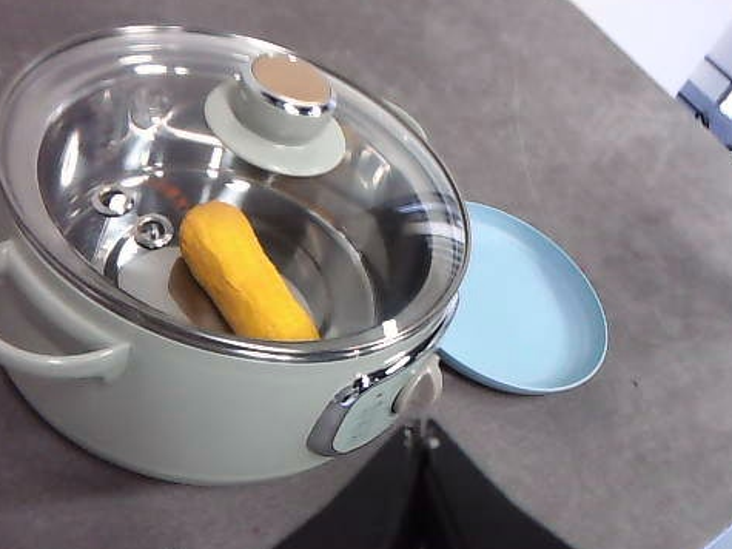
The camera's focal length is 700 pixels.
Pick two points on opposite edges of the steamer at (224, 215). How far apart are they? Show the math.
True span ≈ 26.9 cm
Edges: (165, 480), (264, 40)
Span in pixels = √((264 - 165)² + (480 - 40)²) = 451 px
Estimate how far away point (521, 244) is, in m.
0.640
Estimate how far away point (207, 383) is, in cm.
30.2
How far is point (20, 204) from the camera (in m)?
0.296
